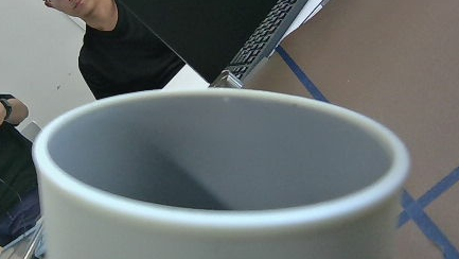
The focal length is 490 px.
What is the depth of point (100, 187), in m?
0.15
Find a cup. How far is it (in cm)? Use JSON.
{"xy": [226, 247], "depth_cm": 8.8}
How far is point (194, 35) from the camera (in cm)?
73.9
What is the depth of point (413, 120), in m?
0.41
